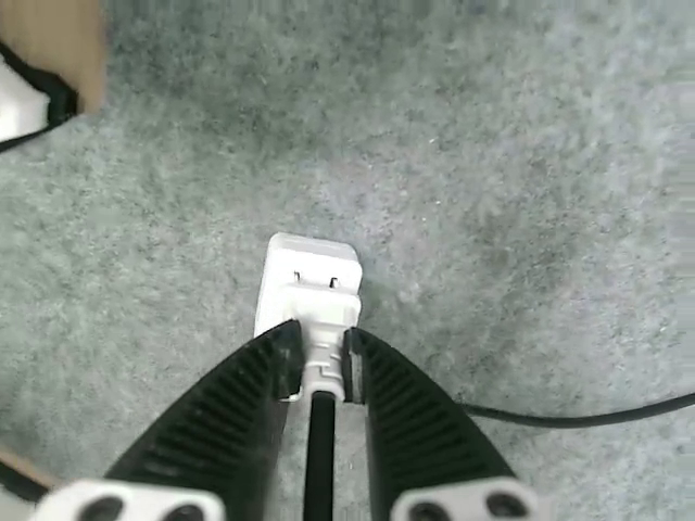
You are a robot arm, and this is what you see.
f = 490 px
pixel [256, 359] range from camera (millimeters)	111
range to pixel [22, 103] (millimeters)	133
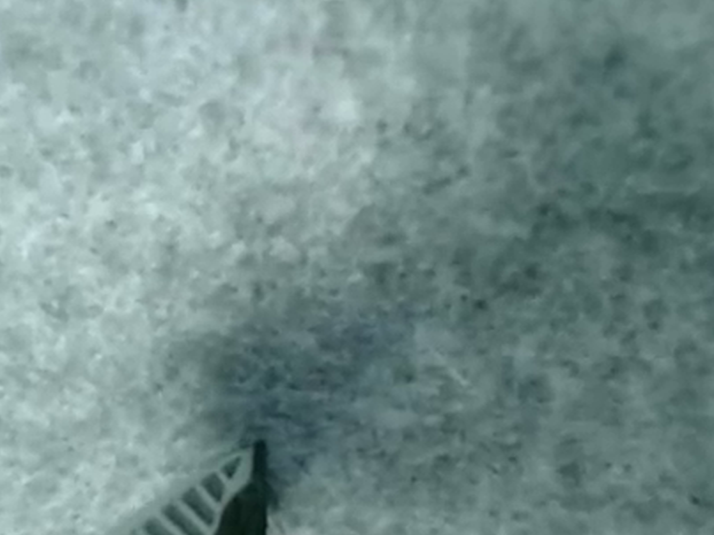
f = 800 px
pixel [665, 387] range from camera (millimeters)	120
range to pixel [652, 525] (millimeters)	127
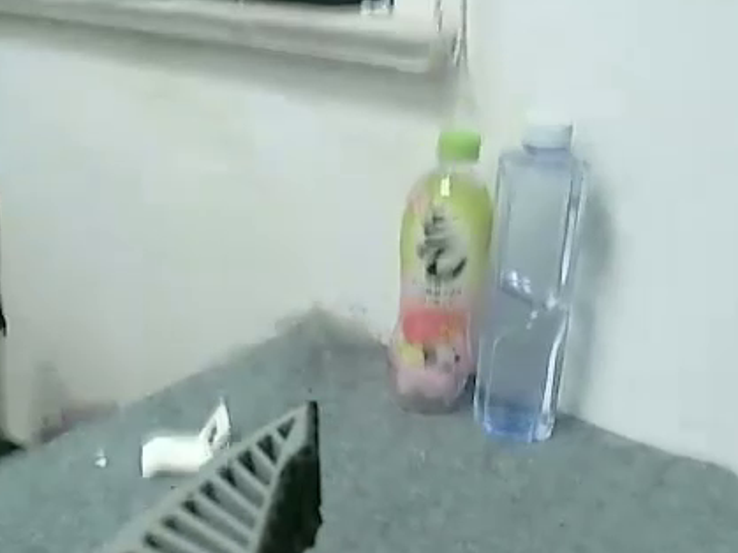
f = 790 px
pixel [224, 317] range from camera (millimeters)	828
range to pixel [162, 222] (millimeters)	846
